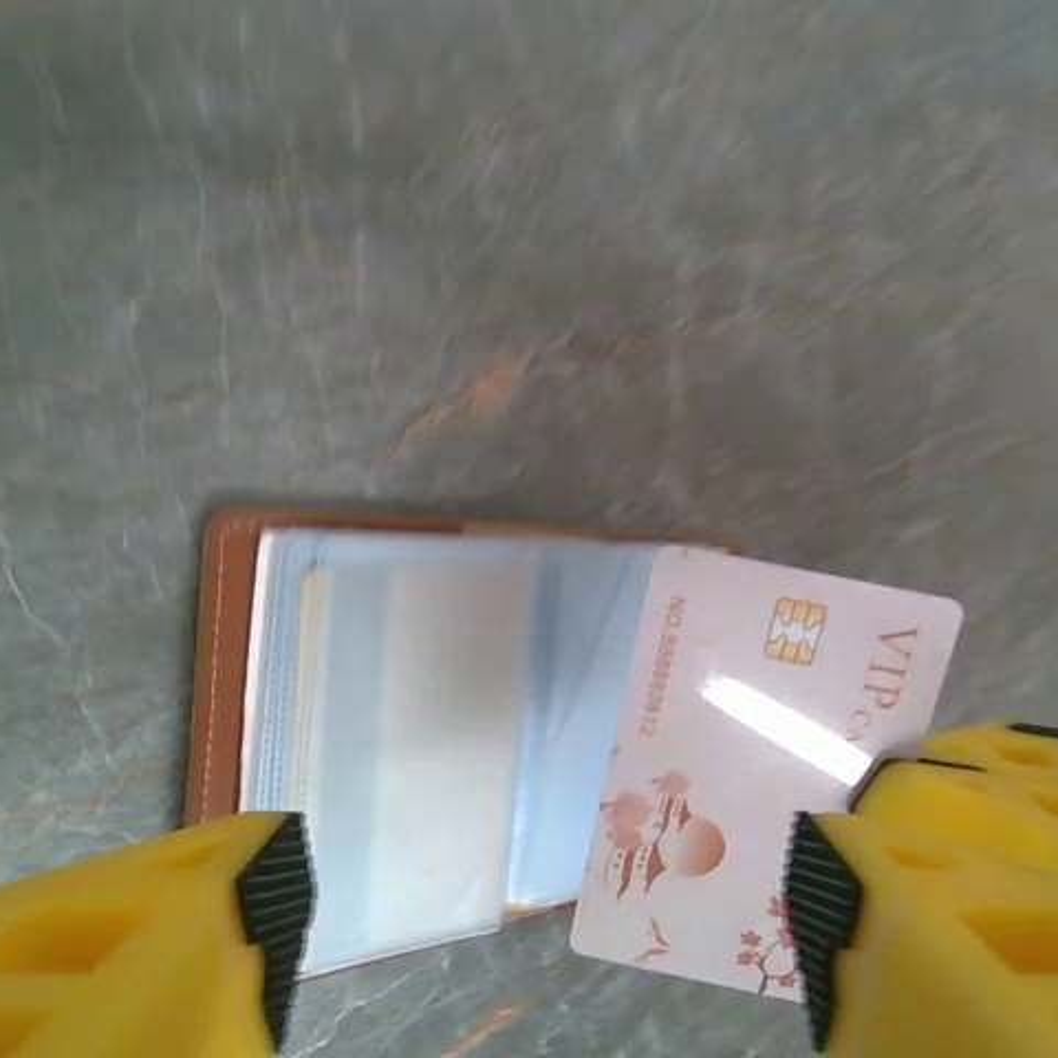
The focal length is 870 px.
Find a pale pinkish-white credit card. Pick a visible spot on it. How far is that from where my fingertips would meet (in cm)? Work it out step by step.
Where the fingertips would meet: pixel (546, 852), depth ≈ 9.4 cm
Pale pinkish-white credit card: pixel (768, 761), depth ≈ 15.8 cm
Ahead = object depth - fingertip depth = 15.8 - 9.4 = 6.4 cm
Right of the fingertips ≈ 4.1 cm
Down from the fingertips ≈ 0.7 cm
Straight-line distance = √(ahead² + right² + down²) = √(6.4² + 4.1² + 0.7²) = 7.6 cm
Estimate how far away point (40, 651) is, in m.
0.156
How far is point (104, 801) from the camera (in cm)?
16.6
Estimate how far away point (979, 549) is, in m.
0.367
